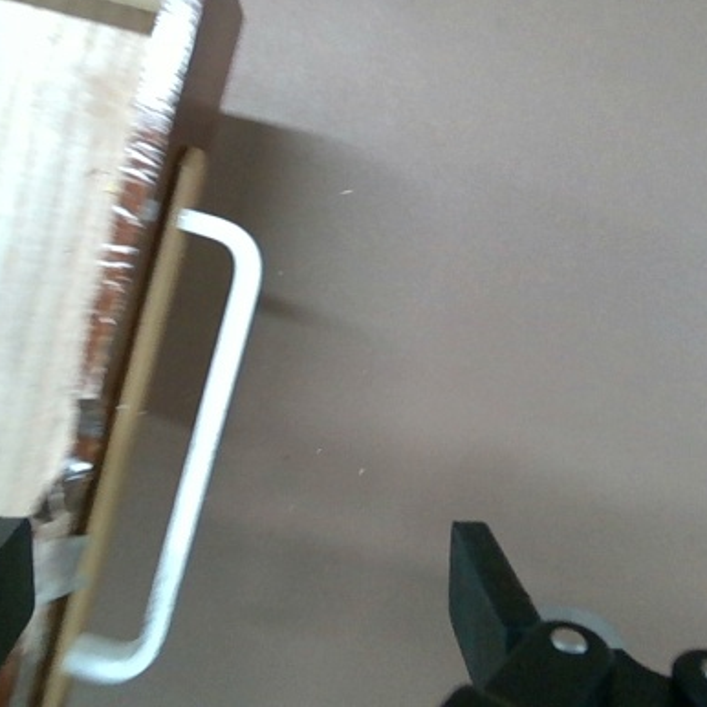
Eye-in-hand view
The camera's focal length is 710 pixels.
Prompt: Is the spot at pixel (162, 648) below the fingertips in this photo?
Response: Yes.

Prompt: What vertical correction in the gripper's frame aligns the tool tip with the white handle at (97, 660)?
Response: Down by 7.8 centimeters.

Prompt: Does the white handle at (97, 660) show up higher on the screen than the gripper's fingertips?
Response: No.

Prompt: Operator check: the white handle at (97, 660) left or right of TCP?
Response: Left.

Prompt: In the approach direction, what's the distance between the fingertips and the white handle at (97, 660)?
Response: 7.3 centimeters.

